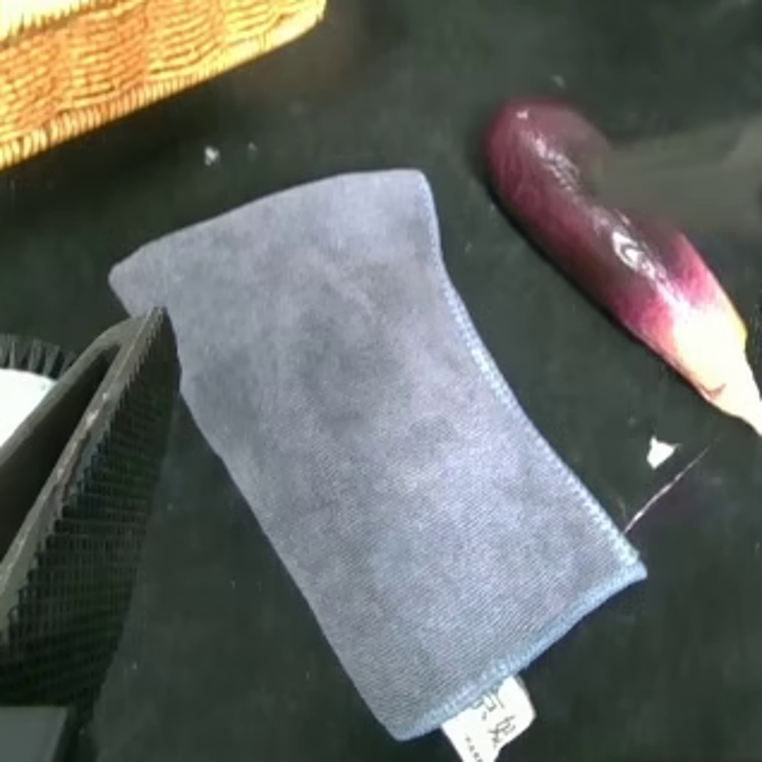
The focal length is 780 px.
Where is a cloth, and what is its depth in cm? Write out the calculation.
Position in the image: (454, 552)
Opposite edges: (251, 204), (529, 660)
Apparent span = √((529 − 251)² + (660 − 204)²) = 534 px
Physical span ≈ 16.7 cm
Depth = focal length × physical span / apparent span = 780 × 16.7 / 534 = 24.4 cm
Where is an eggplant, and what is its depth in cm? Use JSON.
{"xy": [631, 259], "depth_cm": 28.8}
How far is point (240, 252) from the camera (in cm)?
24.5
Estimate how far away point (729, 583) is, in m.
0.287
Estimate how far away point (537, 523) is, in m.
0.255
